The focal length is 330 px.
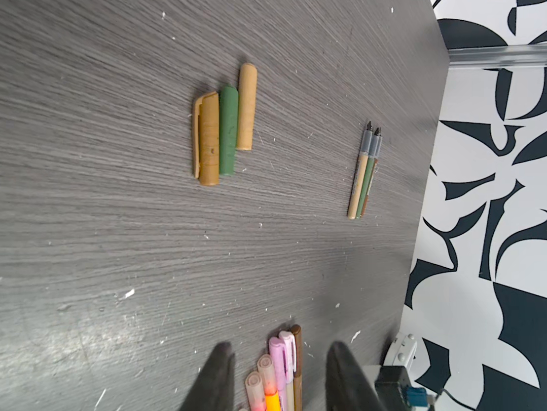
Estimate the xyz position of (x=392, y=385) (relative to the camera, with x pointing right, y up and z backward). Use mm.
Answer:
(113, -156, -325)

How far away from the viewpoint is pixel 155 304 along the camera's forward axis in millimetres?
224

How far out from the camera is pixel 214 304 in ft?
0.881

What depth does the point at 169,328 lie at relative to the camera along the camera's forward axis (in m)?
0.238

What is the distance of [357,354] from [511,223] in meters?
0.451

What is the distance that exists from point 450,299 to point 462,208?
7.80 inches

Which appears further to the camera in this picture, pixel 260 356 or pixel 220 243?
pixel 260 356

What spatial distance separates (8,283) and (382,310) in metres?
0.606

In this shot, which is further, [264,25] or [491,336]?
[491,336]

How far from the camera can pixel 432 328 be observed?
80.0cm

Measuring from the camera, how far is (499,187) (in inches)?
29.04

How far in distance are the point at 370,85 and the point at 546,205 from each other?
1.764ft

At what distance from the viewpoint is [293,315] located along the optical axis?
0.373 meters

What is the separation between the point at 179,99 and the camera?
0.205 metres

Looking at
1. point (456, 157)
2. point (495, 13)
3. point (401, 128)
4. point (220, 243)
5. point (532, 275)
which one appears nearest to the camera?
point (220, 243)

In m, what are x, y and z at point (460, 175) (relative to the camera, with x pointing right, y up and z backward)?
(0.450, 0.070, -0.785)

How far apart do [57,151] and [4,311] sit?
0.236ft

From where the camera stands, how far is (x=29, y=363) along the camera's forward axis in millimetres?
172

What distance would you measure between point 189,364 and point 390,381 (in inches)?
7.56

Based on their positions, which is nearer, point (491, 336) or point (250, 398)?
point (250, 398)

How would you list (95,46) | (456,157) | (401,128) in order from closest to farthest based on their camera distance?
(95,46) → (401,128) → (456,157)

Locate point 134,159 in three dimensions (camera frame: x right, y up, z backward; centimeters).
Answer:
(-8.0, 2.6, -19.0)

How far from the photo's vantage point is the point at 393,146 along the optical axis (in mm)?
539
